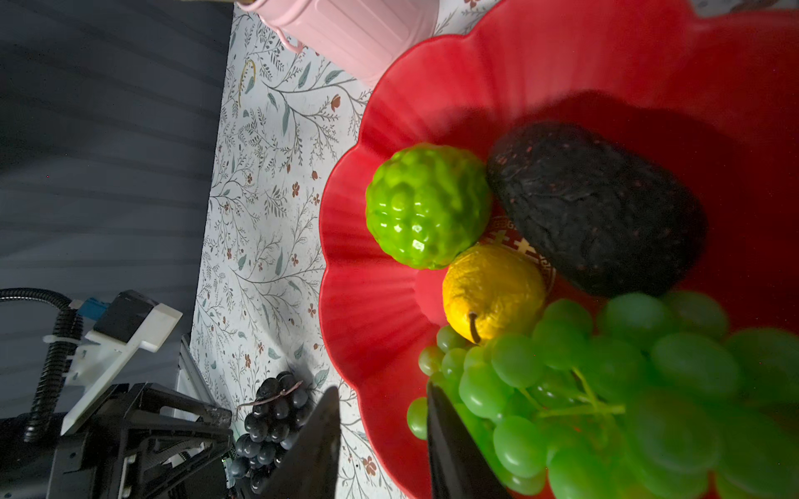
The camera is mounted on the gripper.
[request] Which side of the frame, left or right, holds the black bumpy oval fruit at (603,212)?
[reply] right
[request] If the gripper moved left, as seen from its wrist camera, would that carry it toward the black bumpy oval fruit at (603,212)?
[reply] no
